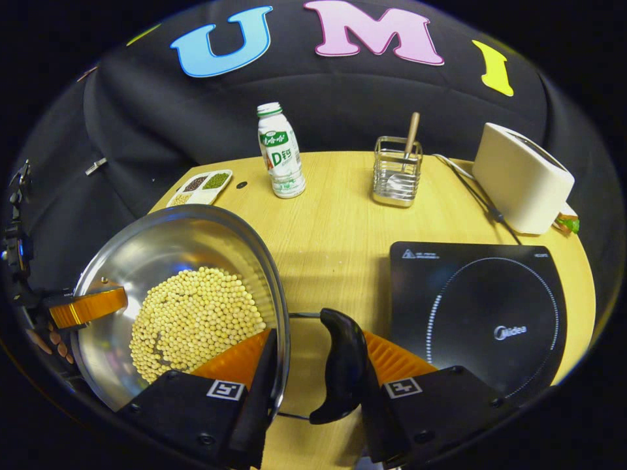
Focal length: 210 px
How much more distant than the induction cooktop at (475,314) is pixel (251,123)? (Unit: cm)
40.3

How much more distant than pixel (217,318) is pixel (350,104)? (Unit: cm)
31.7

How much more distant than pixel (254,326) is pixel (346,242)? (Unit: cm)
14.3

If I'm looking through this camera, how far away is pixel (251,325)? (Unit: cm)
16.7

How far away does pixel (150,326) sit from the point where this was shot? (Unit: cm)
16.4

